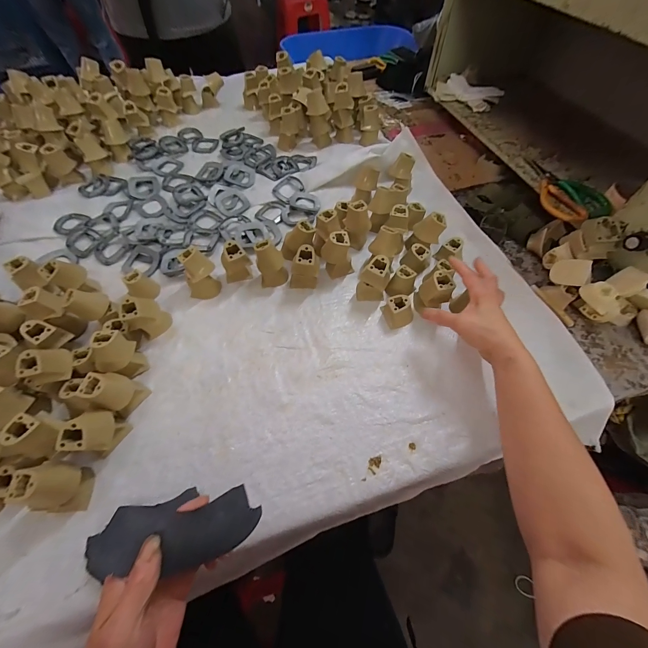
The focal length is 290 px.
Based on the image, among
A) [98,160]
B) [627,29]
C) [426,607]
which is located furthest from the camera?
[426,607]

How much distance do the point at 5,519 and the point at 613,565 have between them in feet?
1.914

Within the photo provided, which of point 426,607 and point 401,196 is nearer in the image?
point 401,196

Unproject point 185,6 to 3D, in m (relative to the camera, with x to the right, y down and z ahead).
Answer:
(-0.391, -0.899, 0.809)

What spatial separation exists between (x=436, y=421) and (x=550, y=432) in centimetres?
12.2

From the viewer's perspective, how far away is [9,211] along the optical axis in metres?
0.576

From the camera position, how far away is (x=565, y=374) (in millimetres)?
396

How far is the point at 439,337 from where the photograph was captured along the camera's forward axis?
0.431 m

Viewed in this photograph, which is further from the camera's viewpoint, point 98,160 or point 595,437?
point 98,160

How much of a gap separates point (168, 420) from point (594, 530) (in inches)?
17.52

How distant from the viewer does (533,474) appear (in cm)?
26.8

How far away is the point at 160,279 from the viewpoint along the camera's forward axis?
48.8cm

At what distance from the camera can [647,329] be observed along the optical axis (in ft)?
1.334

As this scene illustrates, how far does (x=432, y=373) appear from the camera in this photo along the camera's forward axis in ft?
1.304

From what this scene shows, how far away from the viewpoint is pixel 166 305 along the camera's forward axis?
466mm

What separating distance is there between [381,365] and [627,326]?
15.07 inches

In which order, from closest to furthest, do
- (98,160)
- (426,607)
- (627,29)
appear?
(627,29), (98,160), (426,607)

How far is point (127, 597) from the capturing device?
19.3cm

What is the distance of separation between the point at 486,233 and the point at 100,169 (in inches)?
32.38

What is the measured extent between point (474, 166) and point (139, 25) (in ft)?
3.303

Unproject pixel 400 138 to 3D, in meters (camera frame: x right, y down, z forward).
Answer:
(0.162, -0.391, 0.602)

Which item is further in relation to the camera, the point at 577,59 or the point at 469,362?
the point at 577,59

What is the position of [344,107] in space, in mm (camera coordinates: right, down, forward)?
(48, -499, 659)
